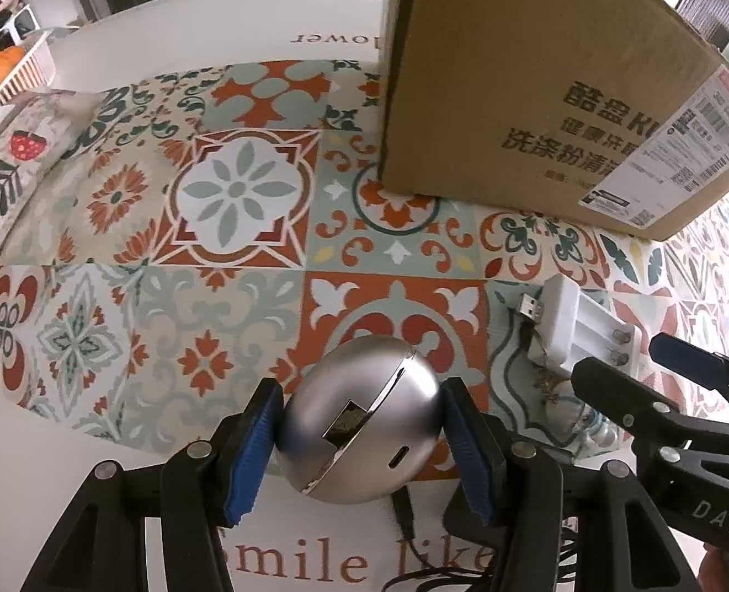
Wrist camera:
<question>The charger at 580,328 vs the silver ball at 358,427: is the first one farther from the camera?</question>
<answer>yes</answer>
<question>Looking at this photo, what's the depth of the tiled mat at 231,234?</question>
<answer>6.8 inches</answer>
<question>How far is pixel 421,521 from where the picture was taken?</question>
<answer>5.2 inches</answer>
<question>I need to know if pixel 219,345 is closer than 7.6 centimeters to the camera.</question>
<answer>no</answer>
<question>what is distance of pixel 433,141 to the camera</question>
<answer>5.6 inches</answer>
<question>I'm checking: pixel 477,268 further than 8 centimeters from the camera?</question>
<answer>yes</answer>
